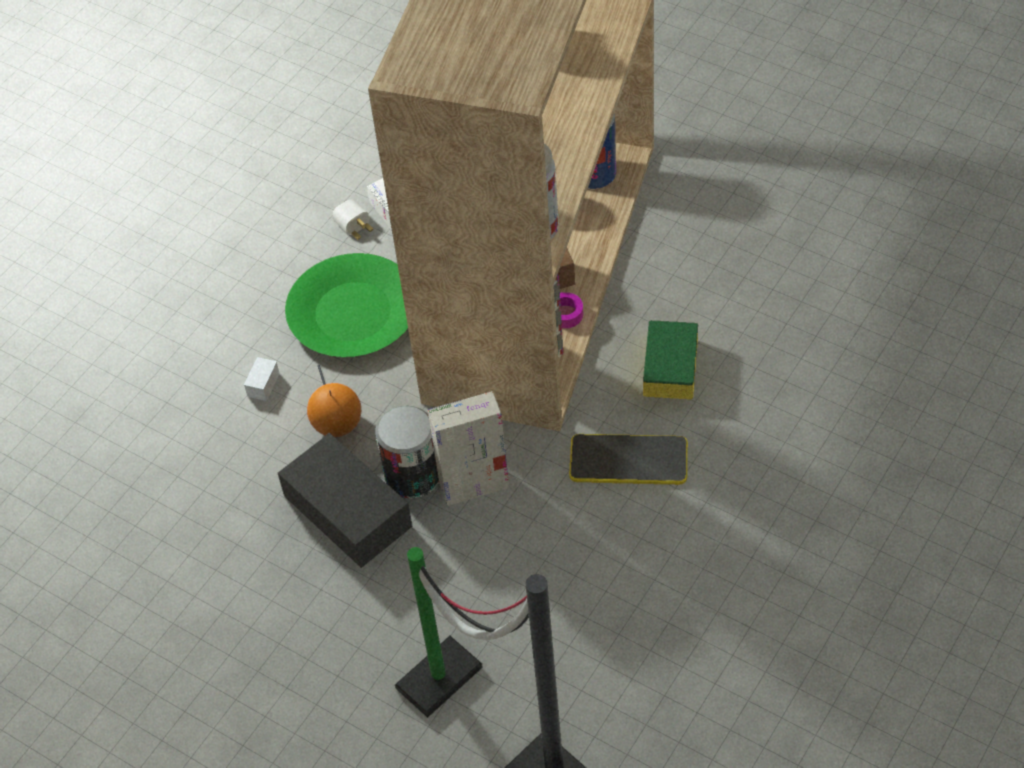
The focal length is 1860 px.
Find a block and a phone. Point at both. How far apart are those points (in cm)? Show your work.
Block: at (261, 379), depth ≈ 250.0 cm
Phone: at (628, 459), depth ≈ 240.9 cm
Gap in the image plane ≈ 49.8 cm
Depth gap = 250.0 − 240.9 = 9.1 cm
Straight-line distance = √(gap in the image plane² + depth gap²) = √(49.8² + 9.1²) = 50.6 cm
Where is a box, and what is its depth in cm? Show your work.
Location: (345, 500)
Edge pixels: (299, 456), (392, 542)
Apparent size = √((392 − 299)² + (542 − 456)²) = 127 px
Actual size ≈ 16.5 cm
Distance = focal length × actual size ÷ apparent size = 1860 × 16.5 ÷ 127 = 241.7 cm
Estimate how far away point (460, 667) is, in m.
2.235
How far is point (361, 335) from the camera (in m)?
2.565
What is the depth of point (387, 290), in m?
2.607
